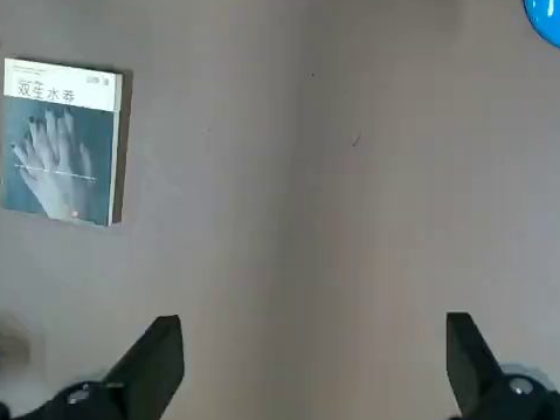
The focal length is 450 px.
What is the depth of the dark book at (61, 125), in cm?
61.9
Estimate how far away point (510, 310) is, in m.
0.574
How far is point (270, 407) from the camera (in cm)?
63.2
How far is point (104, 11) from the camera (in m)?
0.591
